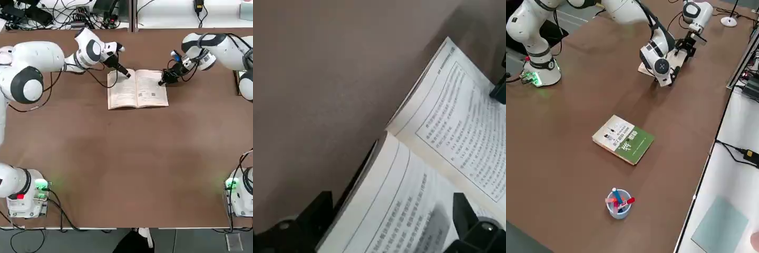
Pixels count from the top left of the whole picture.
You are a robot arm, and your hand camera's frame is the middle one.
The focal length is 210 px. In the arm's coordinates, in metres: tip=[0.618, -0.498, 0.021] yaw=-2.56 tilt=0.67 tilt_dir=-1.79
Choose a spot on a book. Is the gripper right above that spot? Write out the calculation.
Book: at (467, 126)
Going straight down, the gripper lands at: (394, 195)
Error right in the image: about 0.087 m
Error up in the image: about 0.071 m
Image right, in the arm's axes = (cos(yaw), sin(yaw)) = (cos(-2.56), sin(-2.56)) = (-0.836, -0.549)
Image up, in the arm's axes = (-sin(yaw), cos(yaw)) = (0.549, -0.836)
Move = error right * image right + error up * image up = 0.087 * (-0.836, -0.549) + 0.071 * (0.549, -0.836) = (-0.034, -0.107) m
Target = tip + move = (0.618, -0.498) + (-0.034, -0.107) = (0.584, -0.605) m
Distance to move = sqrt((-0.034)^2 + (-0.107)^2) = 0.112 m
Lined up (within 0.02 m)? 0.112 >= 0.02, so no
